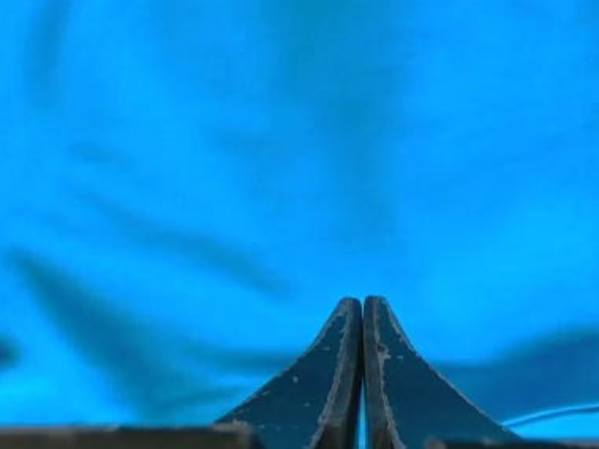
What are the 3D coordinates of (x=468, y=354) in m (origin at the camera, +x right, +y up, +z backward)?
(0.052, -0.040, -0.186)

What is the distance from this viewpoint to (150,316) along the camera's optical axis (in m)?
0.200

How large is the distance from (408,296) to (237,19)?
9.1 centimetres

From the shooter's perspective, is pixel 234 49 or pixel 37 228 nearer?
pixel 234 49

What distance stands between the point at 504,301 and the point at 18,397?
0.168m

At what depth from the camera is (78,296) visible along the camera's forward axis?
0.656ft

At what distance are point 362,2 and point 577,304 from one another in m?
0.106

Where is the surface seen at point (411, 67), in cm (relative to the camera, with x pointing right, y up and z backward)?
(2.8, 3.9, -15.2)

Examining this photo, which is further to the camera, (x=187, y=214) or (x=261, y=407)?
(x=187, y=214)

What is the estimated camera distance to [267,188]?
0.176 meters

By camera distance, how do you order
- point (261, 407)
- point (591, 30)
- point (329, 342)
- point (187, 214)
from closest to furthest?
1. point (261, 407)
2. point (329, 342)
3. point (591, 30)
4. point (187, 214)

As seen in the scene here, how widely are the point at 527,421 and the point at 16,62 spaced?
0.175 metres

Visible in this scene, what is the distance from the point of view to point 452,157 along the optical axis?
0.534 feet

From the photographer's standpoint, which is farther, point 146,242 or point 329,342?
point 146,242

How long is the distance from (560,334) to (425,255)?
0.158 ft

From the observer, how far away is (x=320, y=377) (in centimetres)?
9.4

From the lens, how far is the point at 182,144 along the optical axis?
172 millimetres

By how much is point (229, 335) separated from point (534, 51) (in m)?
0.123

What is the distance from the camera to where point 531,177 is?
162 millimetres

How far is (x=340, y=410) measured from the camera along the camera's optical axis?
0.265ft

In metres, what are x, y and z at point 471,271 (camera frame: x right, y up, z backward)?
(0.050, -0.014, -0.177)

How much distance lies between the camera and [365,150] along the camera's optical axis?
16.6 centimetres

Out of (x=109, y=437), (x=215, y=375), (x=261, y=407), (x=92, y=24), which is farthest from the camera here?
(x=215, y=375)
